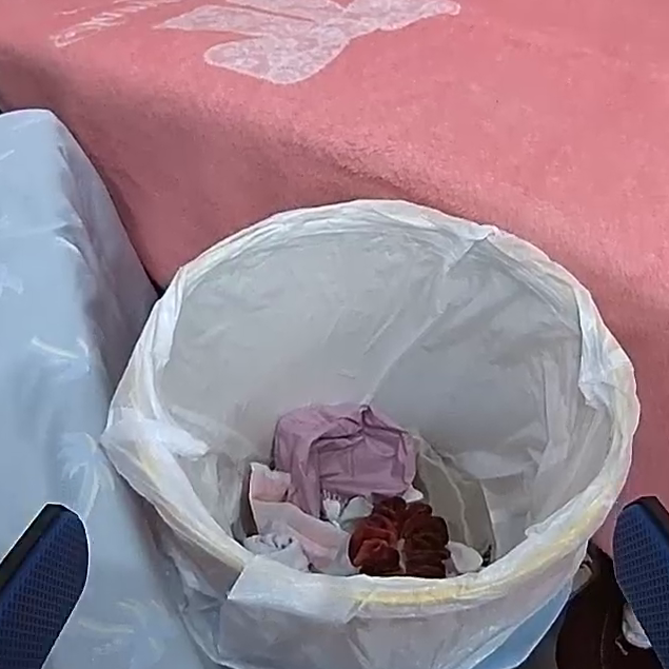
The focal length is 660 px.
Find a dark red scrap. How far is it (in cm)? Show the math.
Position in the image: (400, 537)
Edge pixels: (350, 535), (449, 538)
Span in pixels = √((449 − 350)² + (538 − 535)²) = 99 px
True span ≈ 6.7 cm
Depth = focal length × true span ÷ span in pixels = 660 × 6.7 ÷ 99 = 44.7 cm
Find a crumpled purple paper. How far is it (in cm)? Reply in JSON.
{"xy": [342, 453], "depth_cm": 46.0}
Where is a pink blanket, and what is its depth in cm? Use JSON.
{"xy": [506, 111], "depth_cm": 44.4}
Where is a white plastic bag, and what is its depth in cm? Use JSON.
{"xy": [558, 406], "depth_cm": 36.1}
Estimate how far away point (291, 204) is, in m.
0.464
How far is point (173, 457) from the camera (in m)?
0.263
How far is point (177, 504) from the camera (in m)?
0.246
